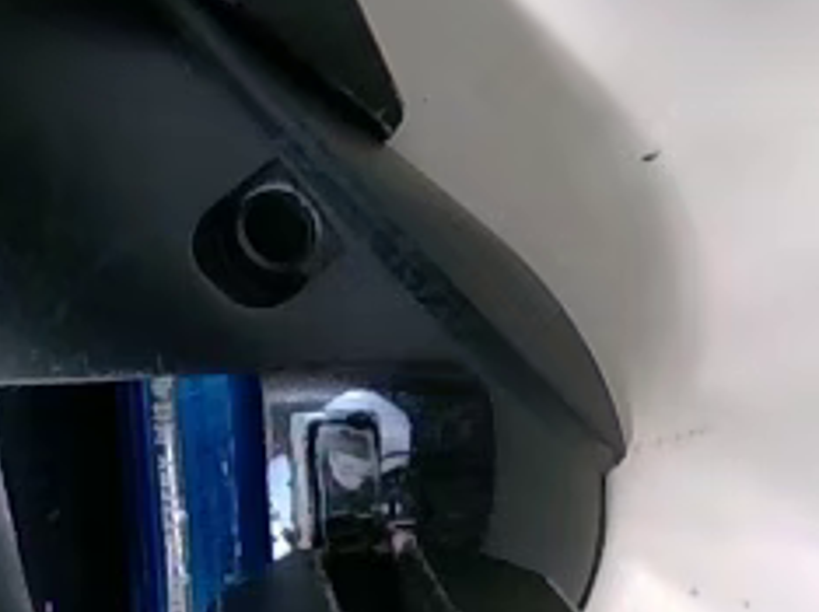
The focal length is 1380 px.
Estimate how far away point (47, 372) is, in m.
0.097
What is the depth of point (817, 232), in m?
0.117
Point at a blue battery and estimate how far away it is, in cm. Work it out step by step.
Position in the image: (194, 428)
Opposite edges: (133, 551), (266, 543)
Size in the image = sqrt((266 - 133)^2 + (551 - 543)^2) = 133 px
True size ≈ 1.1 cm
Depth = focal length * true size / size in the image = 1380 * 1.1 / 133 = 11.4 cm
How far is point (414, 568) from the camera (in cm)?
9.7
